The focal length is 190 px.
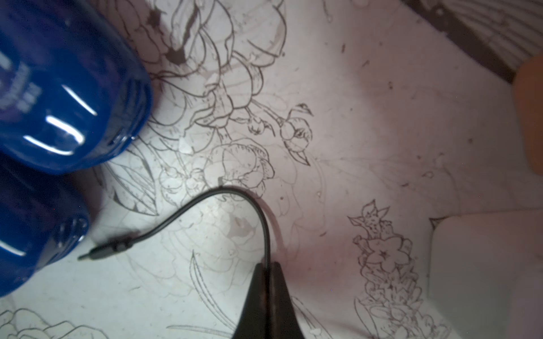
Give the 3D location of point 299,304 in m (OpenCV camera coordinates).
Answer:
(0.017, 0.069, 0.101)

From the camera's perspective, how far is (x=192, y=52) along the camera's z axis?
0.080 metres

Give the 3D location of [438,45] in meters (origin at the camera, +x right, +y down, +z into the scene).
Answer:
(0.069, -0.045, 0.076)

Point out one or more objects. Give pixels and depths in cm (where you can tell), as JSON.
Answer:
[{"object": "plug", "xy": [114, 248], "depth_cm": 9.7}, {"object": "thin black cable", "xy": [181, 210]}]

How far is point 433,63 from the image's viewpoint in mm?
78

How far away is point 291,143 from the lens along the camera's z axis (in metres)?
0.086

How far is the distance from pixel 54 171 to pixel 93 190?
2.8 cm

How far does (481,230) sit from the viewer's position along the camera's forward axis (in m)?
0.076

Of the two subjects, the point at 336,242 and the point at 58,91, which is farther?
the point at 336,242

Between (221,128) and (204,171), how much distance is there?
0.067ft

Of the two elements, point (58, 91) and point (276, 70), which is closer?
point (58, 91)

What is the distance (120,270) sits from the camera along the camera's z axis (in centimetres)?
10.1

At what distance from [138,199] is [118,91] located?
0.050 m

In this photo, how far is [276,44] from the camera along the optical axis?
0.078 metres

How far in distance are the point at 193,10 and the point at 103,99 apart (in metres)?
0.048

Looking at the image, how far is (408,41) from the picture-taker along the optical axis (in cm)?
7.7

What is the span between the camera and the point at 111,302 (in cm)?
10.5

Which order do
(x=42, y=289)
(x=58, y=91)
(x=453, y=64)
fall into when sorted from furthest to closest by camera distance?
(x=42, y=289) → (x=453, y=64) → (x=58, y=91)
